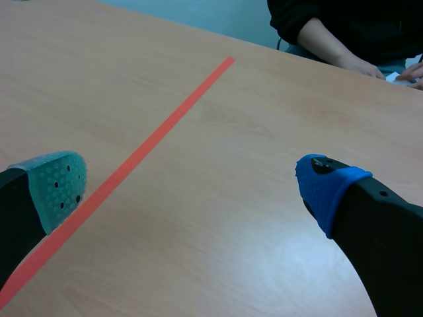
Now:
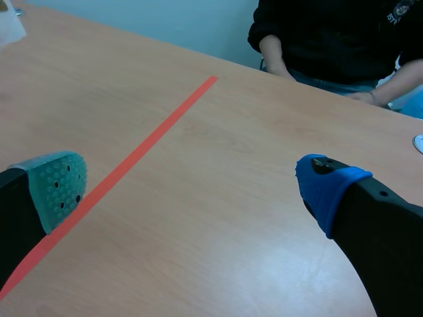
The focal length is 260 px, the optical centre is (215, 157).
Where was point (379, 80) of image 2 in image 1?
[407, 59]
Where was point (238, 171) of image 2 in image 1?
[258, 155]
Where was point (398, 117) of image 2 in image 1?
out of view
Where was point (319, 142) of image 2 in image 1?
[343, 124]
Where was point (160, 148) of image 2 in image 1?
[178, 132]
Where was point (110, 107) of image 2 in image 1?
[126, 92]
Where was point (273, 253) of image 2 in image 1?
[297, 239]
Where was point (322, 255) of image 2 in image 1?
hidden
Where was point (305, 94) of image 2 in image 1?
[327, 74]
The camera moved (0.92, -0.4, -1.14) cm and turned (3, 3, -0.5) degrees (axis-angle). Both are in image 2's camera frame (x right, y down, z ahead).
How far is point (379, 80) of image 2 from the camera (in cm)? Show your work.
Match in image 1: (407, 59)
Lens distortion: small
Without the rotation = (407, 59) rotated by (-3, -3, 0.5) degrees = (384, 79)
Disparity in x = 384 - 379 = 5 px, too small to triangulate
Depth: about 78.8 cm
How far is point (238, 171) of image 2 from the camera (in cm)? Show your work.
Match in image 1: (258, 155)
Lens distortion: small
Without the rotation = (258, 155) rotated by (-3, -3, 0.5) degrees = (244, 169)
Disparity in x = 244 - 238 = 6 px, too small to triangulate
Depth: about 40.7 cm
